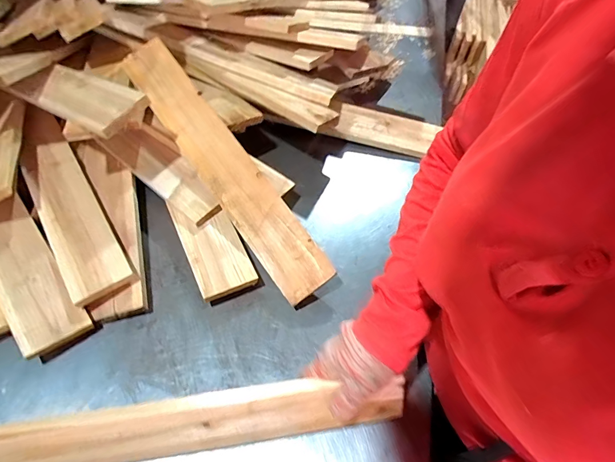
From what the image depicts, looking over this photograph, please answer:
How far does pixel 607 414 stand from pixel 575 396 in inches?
0.47

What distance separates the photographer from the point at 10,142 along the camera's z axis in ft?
1.898

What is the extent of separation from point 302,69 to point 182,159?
27.1 centimetres

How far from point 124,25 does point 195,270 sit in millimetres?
503

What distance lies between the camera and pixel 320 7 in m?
0.769

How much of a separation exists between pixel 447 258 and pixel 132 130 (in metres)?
0.540

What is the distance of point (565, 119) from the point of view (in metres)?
0.179

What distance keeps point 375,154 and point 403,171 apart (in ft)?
0.211

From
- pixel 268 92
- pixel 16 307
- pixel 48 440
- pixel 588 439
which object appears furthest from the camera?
pixel 268 92

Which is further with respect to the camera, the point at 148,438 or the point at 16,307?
the point at 16,307

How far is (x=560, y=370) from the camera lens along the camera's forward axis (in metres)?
0.169

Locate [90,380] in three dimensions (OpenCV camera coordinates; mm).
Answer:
(-275, 190, 475)

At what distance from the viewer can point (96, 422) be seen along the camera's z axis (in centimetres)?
38.1

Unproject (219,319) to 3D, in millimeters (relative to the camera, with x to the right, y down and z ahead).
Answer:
(-124, 125, 531)

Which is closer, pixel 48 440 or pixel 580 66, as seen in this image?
pixel 580 66

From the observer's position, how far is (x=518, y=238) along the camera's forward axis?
195mm

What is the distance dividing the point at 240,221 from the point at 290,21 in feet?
1.412

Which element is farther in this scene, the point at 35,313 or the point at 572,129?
the point at 35,313

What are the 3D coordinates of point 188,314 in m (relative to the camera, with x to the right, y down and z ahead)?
(-0.169, 0.119, 0.534)

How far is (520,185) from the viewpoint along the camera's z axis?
0.194 meters

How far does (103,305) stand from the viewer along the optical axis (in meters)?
0.509

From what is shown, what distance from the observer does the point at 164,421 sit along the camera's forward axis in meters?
0.392

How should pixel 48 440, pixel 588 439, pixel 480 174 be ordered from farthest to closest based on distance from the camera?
pixel 48 440
pixel 480 174
pixel 588 439
